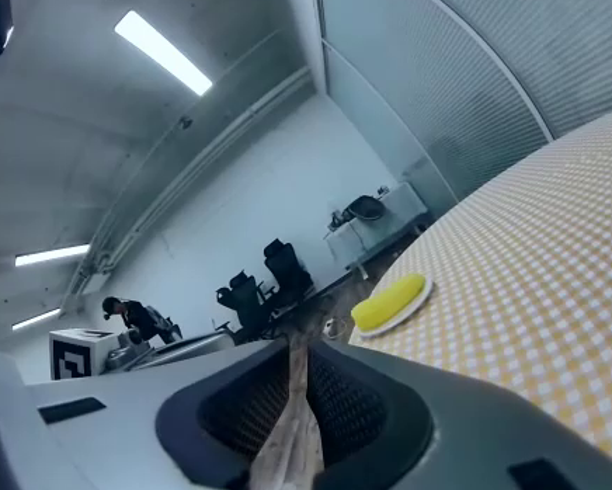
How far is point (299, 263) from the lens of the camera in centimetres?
310.9

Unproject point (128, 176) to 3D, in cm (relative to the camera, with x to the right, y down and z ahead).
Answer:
(-317.9, -121.8, 300.0)

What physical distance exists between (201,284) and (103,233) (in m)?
2.158

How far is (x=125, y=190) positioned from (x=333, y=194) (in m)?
2.985

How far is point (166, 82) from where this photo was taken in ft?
6.822

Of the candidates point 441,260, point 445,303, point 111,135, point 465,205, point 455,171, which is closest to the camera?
point 445,303

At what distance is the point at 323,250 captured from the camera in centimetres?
303.5

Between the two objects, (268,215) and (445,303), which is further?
(268,215)

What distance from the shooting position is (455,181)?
1.468 metres

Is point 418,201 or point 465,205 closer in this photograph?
point 465,205

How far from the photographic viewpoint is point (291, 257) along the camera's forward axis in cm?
289.6

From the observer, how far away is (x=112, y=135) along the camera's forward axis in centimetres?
216.5

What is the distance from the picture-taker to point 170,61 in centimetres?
123.7

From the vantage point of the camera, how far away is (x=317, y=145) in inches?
112.62

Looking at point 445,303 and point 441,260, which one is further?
point 441,260

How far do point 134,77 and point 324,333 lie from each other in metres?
3.752

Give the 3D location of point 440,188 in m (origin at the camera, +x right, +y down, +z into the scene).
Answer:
(1.263, -0.518, 1.776)

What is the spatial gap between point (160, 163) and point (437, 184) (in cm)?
380.7

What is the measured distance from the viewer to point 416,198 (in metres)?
2.364

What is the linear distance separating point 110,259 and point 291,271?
3.674 m

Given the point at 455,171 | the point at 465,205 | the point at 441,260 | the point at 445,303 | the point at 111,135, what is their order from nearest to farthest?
the point at 445,303 → the point at 441,260 → the point at 465,205 → the point at 455,171 → the point at 111,135

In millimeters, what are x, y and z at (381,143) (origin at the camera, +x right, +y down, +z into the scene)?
(898, -1192, 2297)

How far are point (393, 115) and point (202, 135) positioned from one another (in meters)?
2.853
